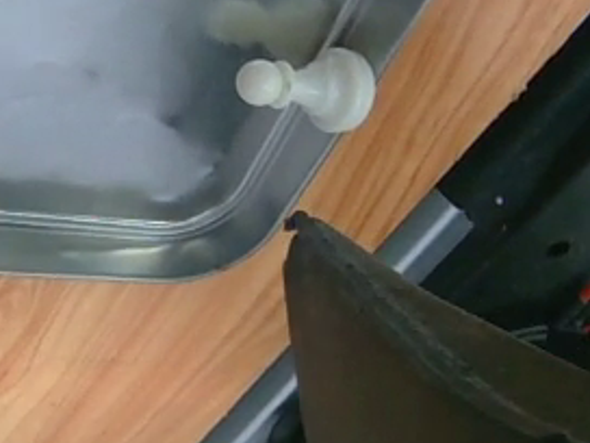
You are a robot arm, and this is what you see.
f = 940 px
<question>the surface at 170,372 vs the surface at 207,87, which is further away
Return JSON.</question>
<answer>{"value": "surface at 170,372"}</answer>
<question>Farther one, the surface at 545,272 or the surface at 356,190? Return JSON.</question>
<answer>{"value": "surface at 545,272"}</answer>
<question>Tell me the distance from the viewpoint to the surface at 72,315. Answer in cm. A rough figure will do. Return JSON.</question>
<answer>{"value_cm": 23}</answer>
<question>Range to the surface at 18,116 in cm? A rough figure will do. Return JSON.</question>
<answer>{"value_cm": 17}</answer>
